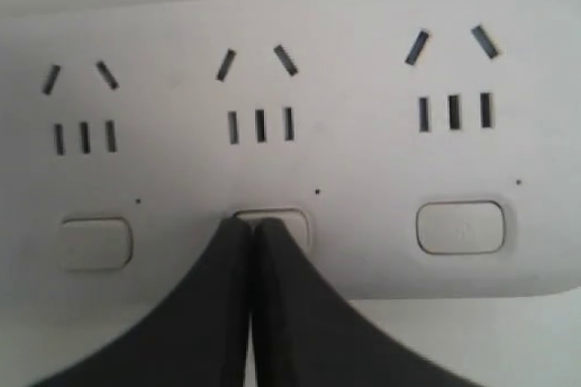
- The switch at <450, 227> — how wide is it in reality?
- 11 mm
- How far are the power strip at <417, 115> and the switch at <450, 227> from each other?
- 25 mm
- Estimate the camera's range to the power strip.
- 119 mm
